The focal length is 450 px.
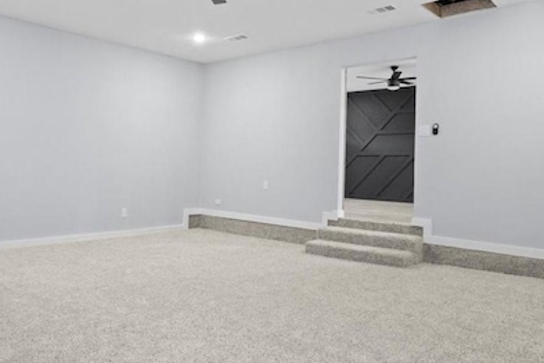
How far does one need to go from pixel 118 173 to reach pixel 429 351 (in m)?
5.06

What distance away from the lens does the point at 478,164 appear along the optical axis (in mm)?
5193

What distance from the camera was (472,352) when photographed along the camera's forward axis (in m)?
2.71

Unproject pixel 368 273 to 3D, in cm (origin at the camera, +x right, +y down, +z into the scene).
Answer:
(97, 92, 466)

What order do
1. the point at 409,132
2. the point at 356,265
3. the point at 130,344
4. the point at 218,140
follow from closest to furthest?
the point at 130,344
the point at 356,265
the point at 218,140
the point at 409,132

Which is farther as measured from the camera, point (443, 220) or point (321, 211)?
point (321, 211)

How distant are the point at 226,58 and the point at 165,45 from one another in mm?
1207

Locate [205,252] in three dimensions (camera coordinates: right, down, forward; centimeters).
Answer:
(-82, 87, 552)

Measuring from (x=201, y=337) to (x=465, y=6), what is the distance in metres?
4.62

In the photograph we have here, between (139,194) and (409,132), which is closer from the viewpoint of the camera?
(139,194)

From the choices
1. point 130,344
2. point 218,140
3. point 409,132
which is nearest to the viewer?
point 130,344

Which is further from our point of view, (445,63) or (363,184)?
(363,184)

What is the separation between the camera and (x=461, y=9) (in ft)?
17.1

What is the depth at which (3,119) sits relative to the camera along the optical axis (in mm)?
5252

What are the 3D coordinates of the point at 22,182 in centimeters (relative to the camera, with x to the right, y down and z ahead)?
(-310, 1, 546)

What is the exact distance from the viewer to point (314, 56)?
21.3 ft

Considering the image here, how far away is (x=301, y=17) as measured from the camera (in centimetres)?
533

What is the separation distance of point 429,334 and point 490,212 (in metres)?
2.62

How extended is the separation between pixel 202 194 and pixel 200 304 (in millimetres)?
4390

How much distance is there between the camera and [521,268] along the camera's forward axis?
485cm

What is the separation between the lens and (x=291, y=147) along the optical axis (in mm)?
6718

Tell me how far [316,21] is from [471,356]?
4.12m

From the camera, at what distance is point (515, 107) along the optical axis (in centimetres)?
495
